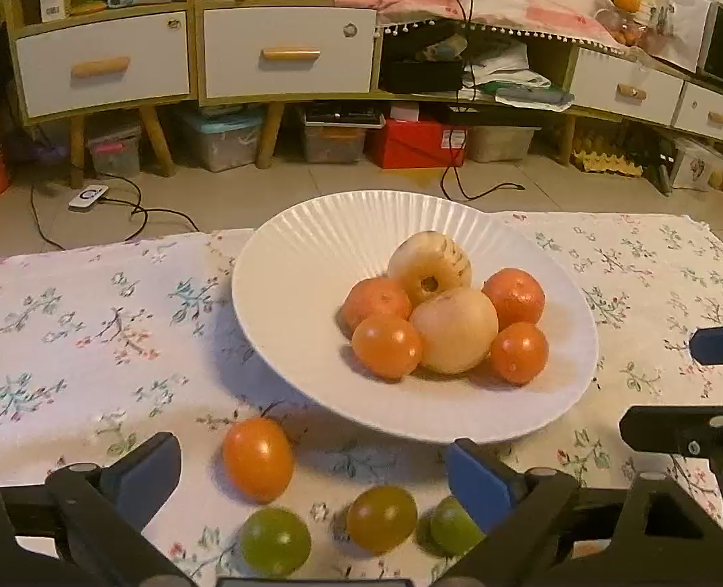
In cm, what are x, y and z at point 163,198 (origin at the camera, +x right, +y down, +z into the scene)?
(-41.7, -20.8, 99.5)

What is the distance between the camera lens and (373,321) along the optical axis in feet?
0.82

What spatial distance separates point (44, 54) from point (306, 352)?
942 mm

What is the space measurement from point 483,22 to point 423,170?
400mm

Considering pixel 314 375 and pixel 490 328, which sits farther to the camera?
pixel 490 328

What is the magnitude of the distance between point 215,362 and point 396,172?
3.259 ft

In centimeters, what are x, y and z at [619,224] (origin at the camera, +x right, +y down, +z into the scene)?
(26.3, -7.3, 45.7)

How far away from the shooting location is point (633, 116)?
4.130 ft

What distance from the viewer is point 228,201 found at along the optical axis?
100.9cm

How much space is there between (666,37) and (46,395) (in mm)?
1773

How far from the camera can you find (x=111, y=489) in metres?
0.09

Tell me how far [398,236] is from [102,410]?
22.1 centimetres

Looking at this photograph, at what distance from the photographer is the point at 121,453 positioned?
0.695 ft

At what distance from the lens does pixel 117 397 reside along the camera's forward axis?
0.23 meters

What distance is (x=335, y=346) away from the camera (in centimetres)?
26.8

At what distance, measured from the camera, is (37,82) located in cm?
79.7

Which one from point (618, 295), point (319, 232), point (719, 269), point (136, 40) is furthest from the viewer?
point (136, 40)

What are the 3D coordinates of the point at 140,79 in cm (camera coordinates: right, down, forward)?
(-43.6, -44.5, 88.2)

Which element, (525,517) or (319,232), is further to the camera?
(319,232)

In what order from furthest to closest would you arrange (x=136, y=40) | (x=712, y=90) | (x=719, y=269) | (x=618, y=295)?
1. (x=712, y=90)
2. (x=136, y=40)
3. (x=719, y=269)
4. (x=618, y=295)

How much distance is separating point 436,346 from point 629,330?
177 mm

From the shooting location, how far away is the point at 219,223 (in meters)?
0.94

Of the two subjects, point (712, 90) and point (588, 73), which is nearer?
point (588, 73)
